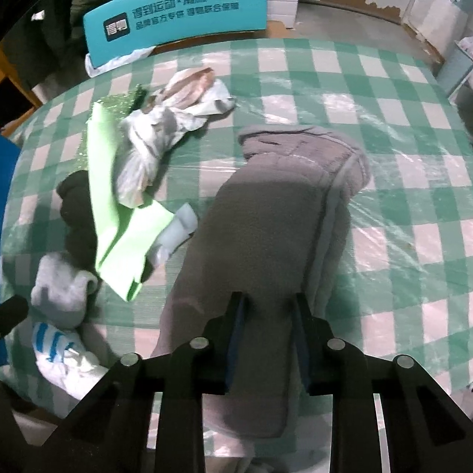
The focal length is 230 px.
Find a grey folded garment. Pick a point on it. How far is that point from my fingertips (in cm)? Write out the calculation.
Where the fingertips would meet: pixel (271, 306), depth ≈ 12.9 cm
Grey folded garment: pixel (279, 225), depth ≈ 13.1 cm
Ahead = object depth - fingertip depth = 13.1 - 12.9 = 0.2 cm
Right of the fingertips ≈ 0.5 cm
Down from the fingertips ≈ -4.6 cm
Total distance = √(ahead² + right² + down²) = √(0.2² + 0.5² + (-4.6)²) = 4.6 cm
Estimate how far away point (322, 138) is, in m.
0.145
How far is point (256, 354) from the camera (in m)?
0.115
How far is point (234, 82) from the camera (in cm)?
19.1
